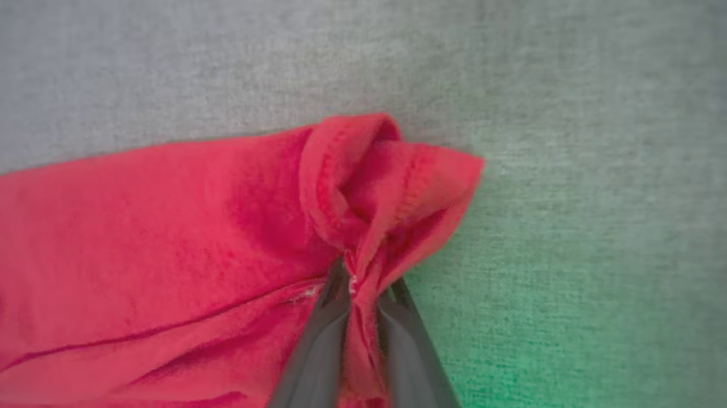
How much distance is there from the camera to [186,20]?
0.341ft

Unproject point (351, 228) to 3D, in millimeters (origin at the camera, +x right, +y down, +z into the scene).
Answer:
(-3, 7, 80)

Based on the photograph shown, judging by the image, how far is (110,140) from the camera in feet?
0.366

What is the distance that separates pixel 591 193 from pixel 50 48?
211 millimetres

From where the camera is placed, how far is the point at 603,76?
77 mm

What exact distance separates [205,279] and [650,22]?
0.148m

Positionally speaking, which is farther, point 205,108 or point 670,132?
point 205,108

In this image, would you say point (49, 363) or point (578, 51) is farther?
point (49, 363)

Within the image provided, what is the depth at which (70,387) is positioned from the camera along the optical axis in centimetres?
10.8

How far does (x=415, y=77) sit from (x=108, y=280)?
0.420 feet

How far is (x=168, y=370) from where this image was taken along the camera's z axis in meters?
0.100

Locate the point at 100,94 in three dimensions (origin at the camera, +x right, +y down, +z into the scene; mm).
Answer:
(-103, -43, 113)

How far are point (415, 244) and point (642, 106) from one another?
2.68 inches

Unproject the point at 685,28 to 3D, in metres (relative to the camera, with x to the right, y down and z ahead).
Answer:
(0.083, -0.045, 0.073)

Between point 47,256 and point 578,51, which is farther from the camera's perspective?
point 47,256

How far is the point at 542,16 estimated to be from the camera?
0.262 ft

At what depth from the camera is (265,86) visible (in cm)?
9.7

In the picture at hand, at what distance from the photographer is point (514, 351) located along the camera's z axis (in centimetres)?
8.3

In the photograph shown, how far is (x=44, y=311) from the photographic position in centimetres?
11.4

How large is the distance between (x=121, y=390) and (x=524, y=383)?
13.7cm

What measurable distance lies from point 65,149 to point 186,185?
0.070 meters
